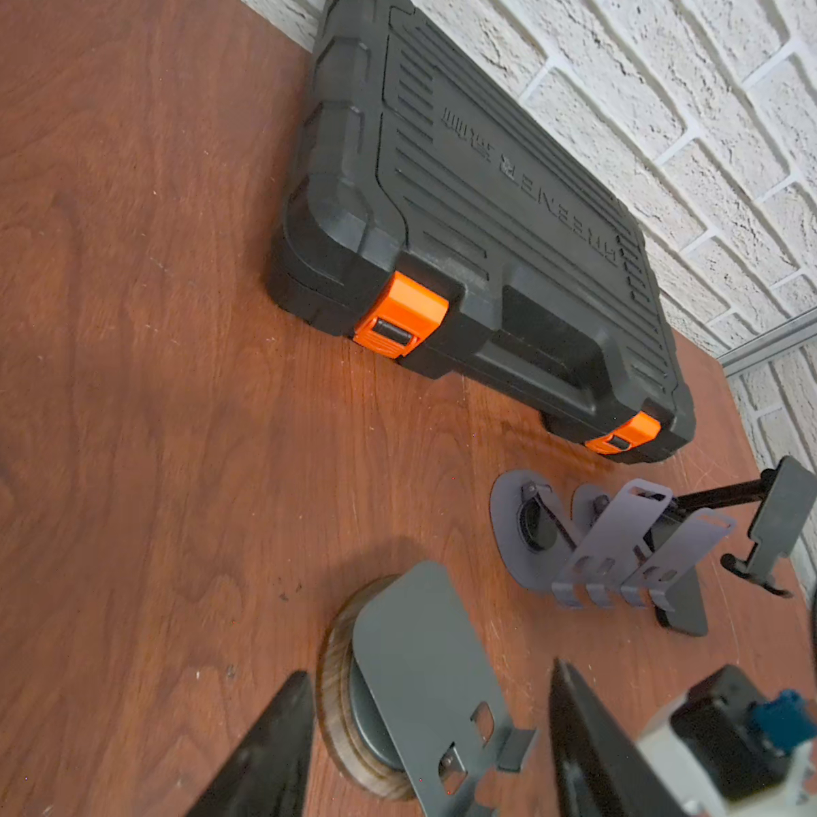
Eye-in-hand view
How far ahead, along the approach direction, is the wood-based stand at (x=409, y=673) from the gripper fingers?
About 7.6 centimeters.
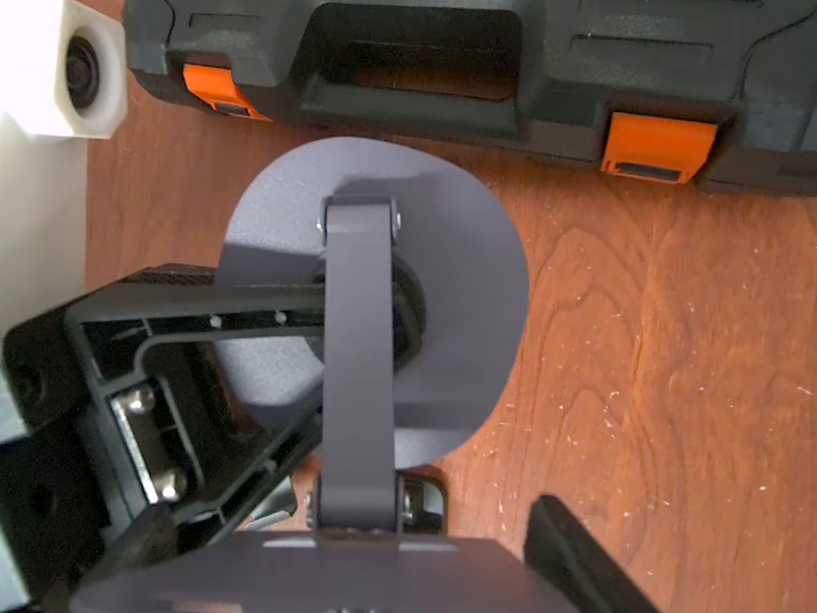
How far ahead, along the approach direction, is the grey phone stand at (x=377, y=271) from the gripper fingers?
About 3.9 centimeters.
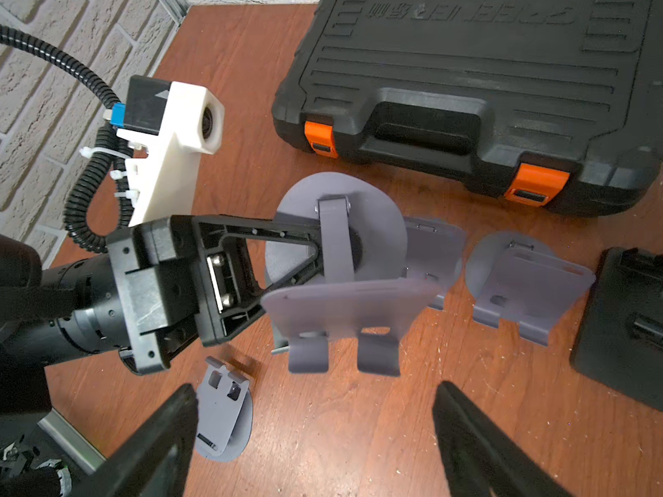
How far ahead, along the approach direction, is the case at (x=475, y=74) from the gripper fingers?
About 25.8 centimeters.
